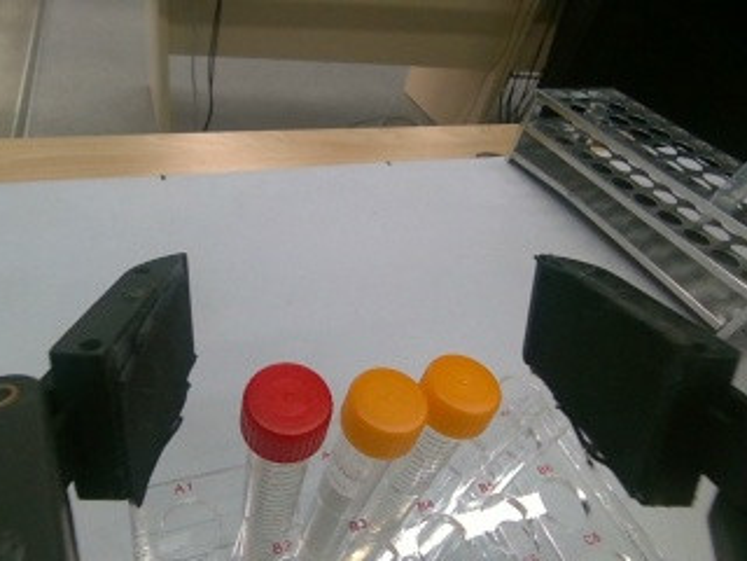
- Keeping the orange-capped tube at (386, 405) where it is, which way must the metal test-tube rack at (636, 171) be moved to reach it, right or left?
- Left.
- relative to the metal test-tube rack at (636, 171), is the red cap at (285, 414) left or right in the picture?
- Left.
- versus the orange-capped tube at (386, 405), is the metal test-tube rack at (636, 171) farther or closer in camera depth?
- Farther.
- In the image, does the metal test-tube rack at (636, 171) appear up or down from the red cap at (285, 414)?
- Up.
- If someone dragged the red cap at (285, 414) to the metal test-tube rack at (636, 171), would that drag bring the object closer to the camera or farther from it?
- Farther.
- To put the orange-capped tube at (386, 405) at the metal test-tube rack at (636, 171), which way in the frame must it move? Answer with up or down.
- Up.
